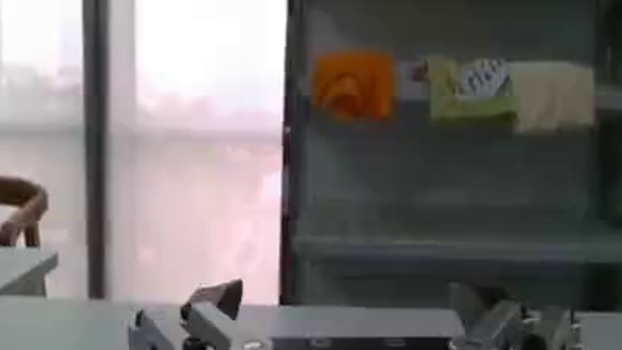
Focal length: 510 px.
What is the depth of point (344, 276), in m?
1.559
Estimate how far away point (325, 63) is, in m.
1.150
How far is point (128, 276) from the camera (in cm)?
183.9
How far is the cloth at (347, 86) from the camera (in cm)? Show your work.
Actual span ≈ 18.4 cm
Opposite edges: (311, 86), (394, 86)
Span in the image = 394 - 311 = 83 px
Distance from the camera = focal length × actual span / span in the image = 510 × 18.4 / 83 = 113.1 cm
